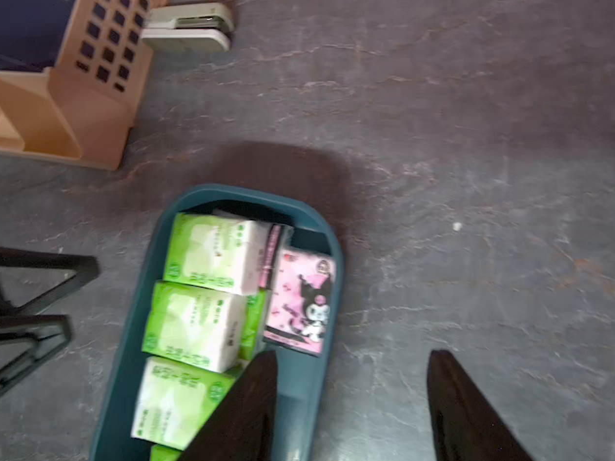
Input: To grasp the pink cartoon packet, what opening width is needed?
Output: I'd say 0.049 metres.
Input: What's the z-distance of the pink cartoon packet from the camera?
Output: Its depth is about 0.270 metres.
